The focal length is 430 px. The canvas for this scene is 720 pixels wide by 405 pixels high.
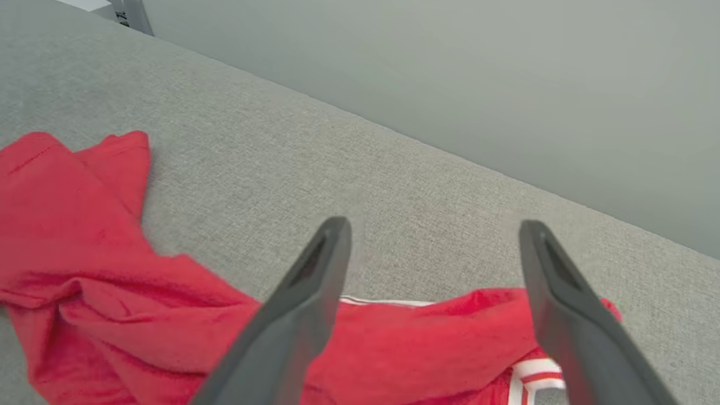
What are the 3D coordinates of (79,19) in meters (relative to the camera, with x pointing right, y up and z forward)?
(-0.305, 0.200, 0.497)

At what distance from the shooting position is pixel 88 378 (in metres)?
0.224

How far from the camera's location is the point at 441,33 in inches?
19.82

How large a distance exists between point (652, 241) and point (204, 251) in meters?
0.355

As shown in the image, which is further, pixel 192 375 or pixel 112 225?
pixel 112 225

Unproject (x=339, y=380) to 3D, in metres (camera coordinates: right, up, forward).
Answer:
(-0.008, -0.079, 0.193)

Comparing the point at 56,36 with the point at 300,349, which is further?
the point at 56,36

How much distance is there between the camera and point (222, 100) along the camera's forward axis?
40.7 centimetres

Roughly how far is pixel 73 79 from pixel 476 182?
36.9 centimetres

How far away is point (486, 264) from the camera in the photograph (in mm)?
299

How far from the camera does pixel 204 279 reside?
0.809 feet

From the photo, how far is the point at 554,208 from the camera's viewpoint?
0.355 metres

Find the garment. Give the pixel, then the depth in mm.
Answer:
[81, 254], 245 mm

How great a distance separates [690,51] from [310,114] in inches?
14.65

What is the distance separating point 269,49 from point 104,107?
361 mm

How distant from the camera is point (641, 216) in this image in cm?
51.6

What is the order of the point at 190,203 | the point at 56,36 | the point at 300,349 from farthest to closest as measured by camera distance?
the point at 56,36 > the point at 190,203 > the point at 300,349

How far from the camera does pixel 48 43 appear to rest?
447 mm
